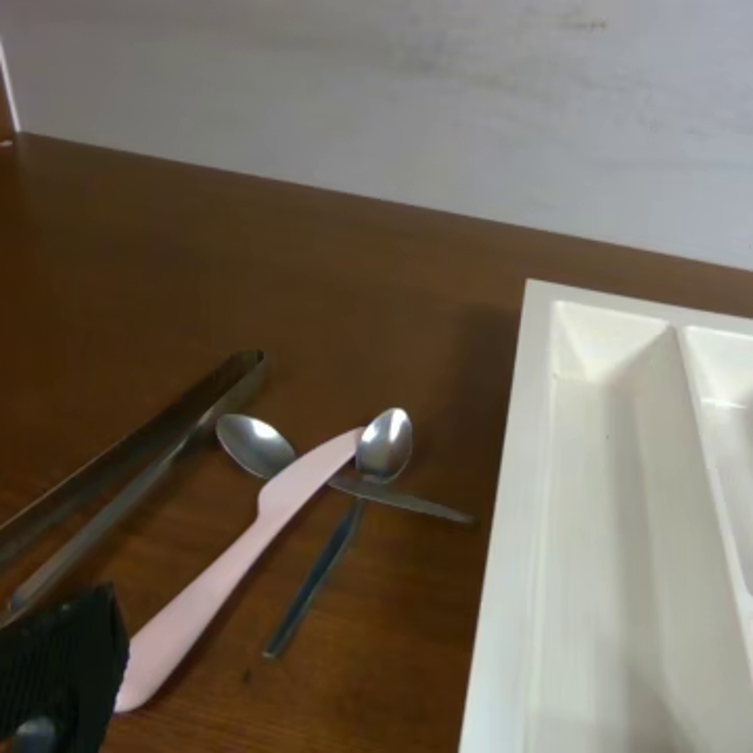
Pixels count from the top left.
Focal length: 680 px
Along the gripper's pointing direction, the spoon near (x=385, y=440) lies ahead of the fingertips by 21 centimeters.
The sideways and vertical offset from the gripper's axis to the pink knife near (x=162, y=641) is 11 centimeters left and 13 centimeters down.
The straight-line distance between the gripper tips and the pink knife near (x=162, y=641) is 20 centimeters.
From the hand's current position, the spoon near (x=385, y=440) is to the left.
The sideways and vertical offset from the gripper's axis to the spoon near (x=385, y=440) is 3 centimeters left and 10 centimeters down.
